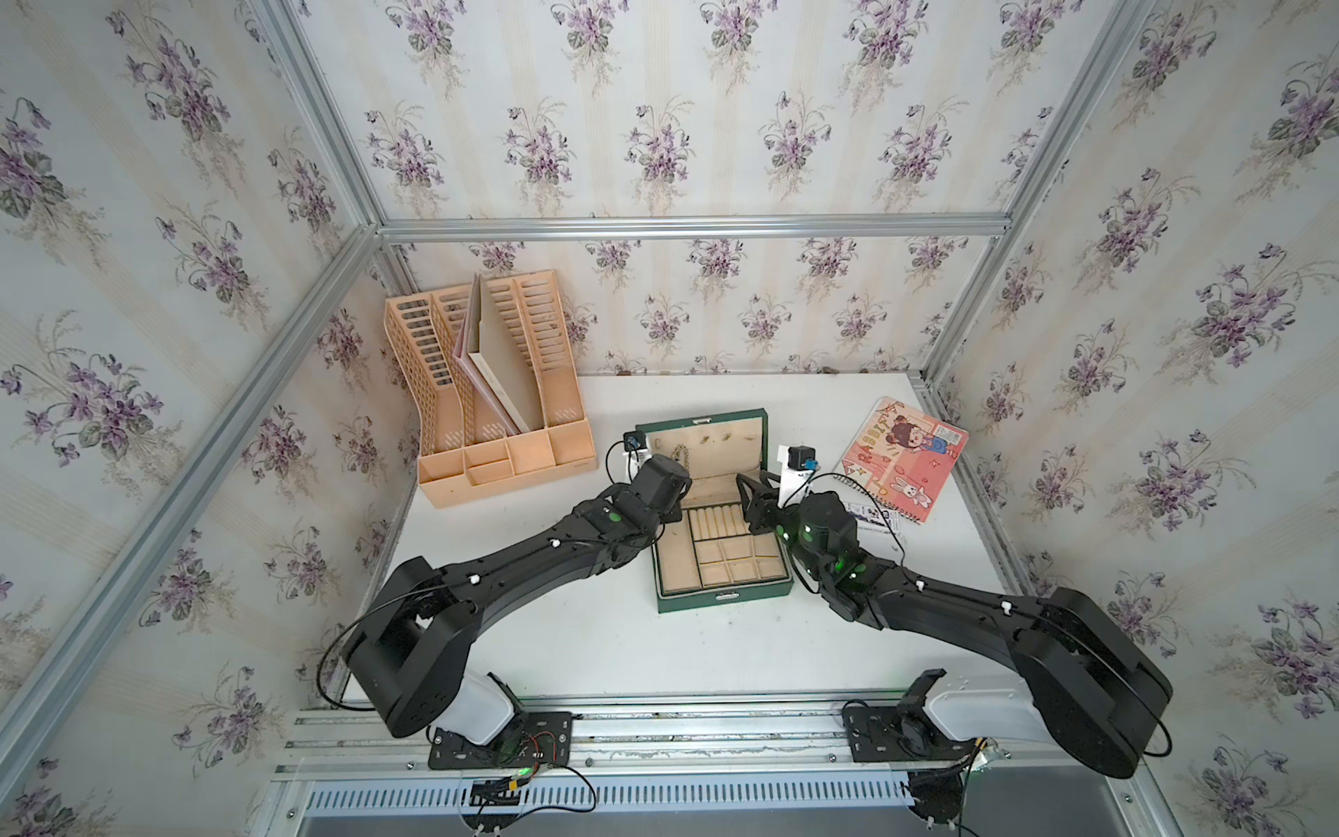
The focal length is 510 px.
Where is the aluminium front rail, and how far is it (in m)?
(750, 740), 0.760 m
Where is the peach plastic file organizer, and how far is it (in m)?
(483, 374), 0.876 m
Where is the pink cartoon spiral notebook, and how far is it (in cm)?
(902, 458), 107.3 cm
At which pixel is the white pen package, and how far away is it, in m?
(870, 518), 0.970 m
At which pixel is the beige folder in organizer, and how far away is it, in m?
(499, 354), 1.029 m
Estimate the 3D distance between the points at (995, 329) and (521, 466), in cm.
101.8
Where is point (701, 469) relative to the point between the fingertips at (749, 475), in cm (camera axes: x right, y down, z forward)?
-7.4, -0.1, 8.3
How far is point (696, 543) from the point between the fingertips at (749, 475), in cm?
16.1
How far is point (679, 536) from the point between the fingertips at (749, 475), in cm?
18.2
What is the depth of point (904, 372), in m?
1.269
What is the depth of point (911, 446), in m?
1.097
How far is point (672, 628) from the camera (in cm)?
84.9
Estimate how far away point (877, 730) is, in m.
0.746
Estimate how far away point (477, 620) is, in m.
0.434
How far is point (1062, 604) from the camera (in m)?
0.464
